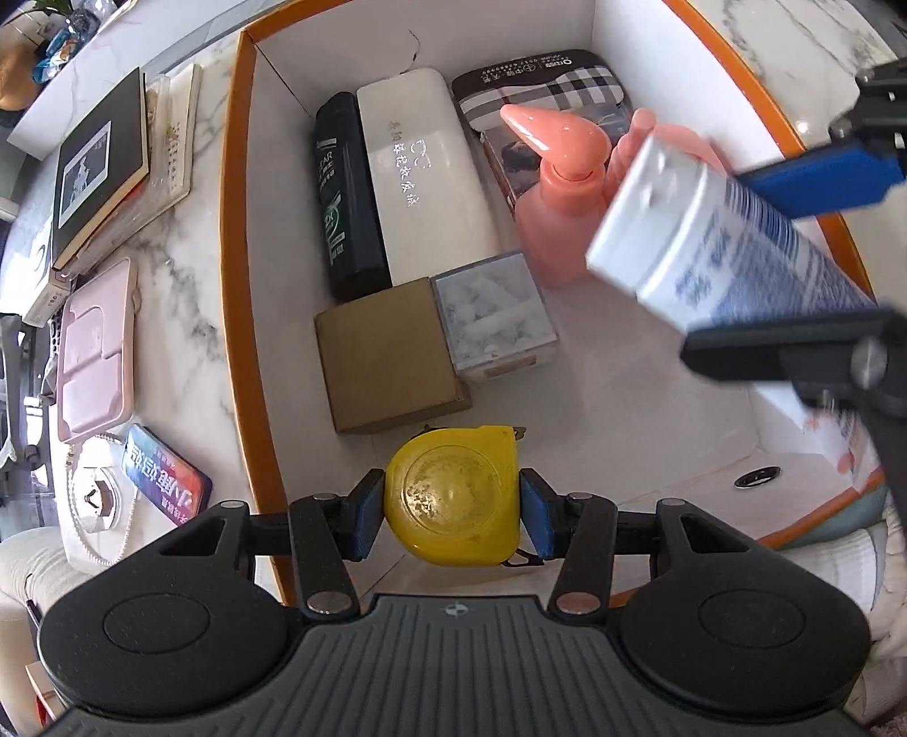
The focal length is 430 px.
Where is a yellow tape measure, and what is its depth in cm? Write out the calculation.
Pixel: (452, 499)
Edges: (450, 429), (453, 566)
Size in the image = √((453 − 450)² + (566 − 429)²) = 137 px
Physical size ≈ 4.3 cm
Distance from the camera = focal length × physical size ÷ size in the image = 430 × 4.3 ÷ 137 = 13.5 cm
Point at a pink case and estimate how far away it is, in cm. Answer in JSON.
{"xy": [97, 352], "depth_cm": 26.6}
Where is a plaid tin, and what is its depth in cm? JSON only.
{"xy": [545, 85], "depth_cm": 21.6}
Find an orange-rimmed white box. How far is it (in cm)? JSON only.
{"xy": [238, 238], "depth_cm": 14.1}
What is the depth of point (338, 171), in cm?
21.7
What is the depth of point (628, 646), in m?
0.05
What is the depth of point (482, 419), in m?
0.22
